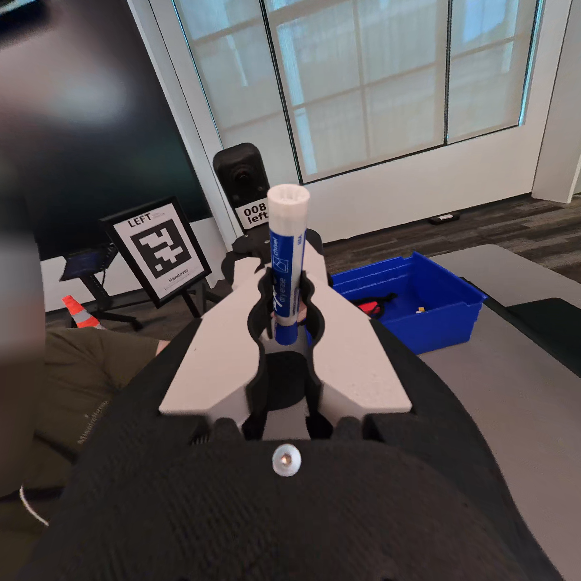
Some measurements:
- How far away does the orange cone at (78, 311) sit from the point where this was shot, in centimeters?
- It's 147.9cm away.
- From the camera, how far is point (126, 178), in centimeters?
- The depth is 126.9cm.
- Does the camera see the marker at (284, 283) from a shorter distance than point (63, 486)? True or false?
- True.
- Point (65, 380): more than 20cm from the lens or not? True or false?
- True.
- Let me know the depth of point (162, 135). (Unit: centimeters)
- Roughly 118.8cm from the viewpoint.
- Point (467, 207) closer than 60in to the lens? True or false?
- False.
